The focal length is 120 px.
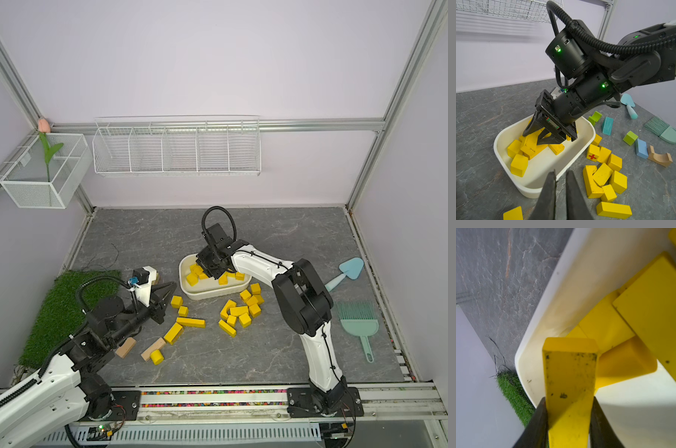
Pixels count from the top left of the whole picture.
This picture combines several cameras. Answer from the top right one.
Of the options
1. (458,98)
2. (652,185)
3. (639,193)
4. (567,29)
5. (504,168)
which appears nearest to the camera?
(567,29)

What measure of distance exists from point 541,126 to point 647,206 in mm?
302

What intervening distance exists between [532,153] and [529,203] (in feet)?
0.31

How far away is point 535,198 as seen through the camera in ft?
0.84

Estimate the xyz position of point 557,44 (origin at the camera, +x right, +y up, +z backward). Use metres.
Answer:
(-0.012, 0.083, -0.167)

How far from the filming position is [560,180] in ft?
0.98

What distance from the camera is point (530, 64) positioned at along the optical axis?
1.995 feet

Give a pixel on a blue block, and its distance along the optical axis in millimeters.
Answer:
(641, 148), 414 millimeters

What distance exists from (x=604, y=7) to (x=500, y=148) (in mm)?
875

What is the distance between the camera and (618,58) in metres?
0.16

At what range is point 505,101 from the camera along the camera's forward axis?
0.46 meters

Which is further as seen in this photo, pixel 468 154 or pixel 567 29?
pixel 468 154

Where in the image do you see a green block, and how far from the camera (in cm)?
(630, 138), 42.6 cm

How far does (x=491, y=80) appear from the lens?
0.52 metres

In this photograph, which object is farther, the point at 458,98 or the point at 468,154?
the point at 458,98

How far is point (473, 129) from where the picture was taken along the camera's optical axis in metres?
0.34

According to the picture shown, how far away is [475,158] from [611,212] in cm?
31.5

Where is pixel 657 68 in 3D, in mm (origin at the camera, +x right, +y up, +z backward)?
(105, 46, -151)

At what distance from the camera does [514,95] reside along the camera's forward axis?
0.51m
